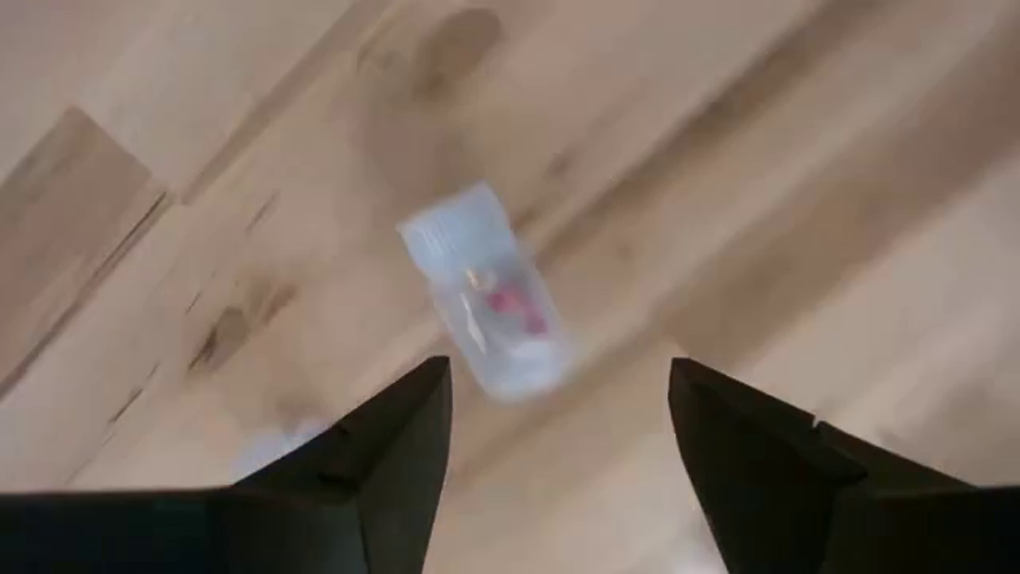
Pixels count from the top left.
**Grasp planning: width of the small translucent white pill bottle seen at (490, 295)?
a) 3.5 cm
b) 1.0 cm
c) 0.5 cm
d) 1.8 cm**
a) 3.5 cm

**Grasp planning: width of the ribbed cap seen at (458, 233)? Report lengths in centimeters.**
2.3 cm

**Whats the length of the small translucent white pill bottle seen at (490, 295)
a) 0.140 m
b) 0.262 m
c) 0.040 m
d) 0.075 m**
d) 0.075 m

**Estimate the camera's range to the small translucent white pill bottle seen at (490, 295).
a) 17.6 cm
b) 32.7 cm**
a) 17.6 cm

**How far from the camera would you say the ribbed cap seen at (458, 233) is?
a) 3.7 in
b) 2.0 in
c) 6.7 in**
c) 6.7 in

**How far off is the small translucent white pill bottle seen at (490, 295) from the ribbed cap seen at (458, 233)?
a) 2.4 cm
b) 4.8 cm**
a) 2.4 cm

